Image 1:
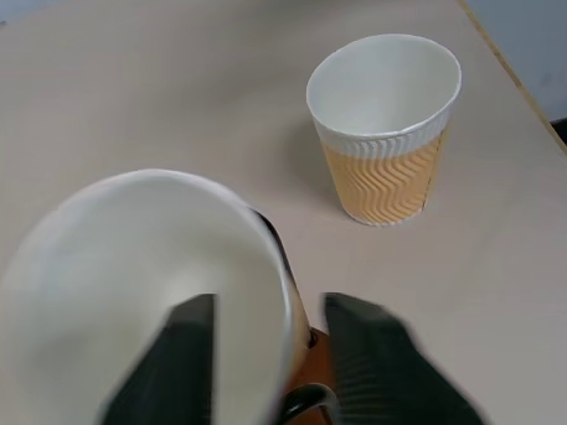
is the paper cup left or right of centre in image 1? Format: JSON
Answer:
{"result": "right"}
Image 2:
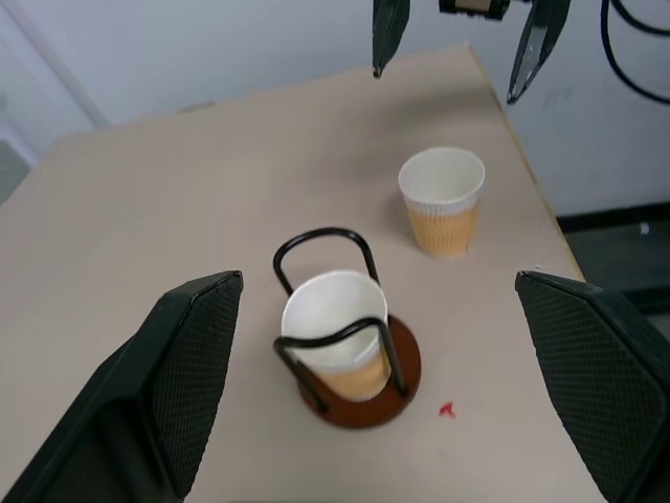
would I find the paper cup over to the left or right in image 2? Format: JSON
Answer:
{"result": "right"}
